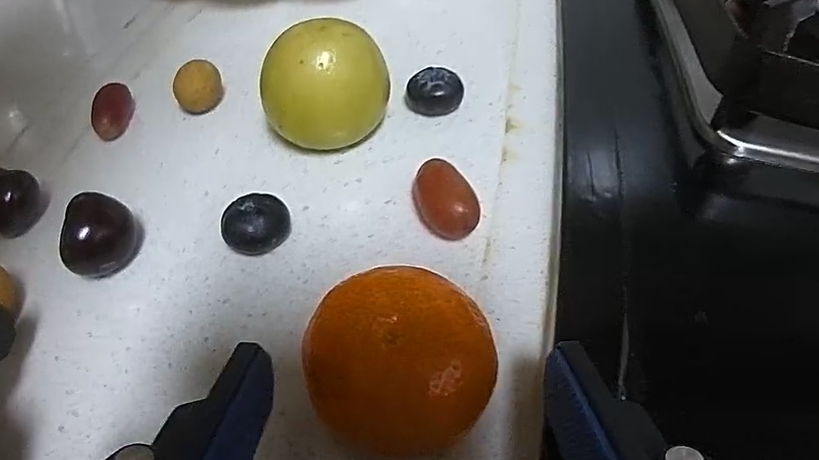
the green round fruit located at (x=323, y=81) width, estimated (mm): 46
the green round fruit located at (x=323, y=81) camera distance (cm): 17.7
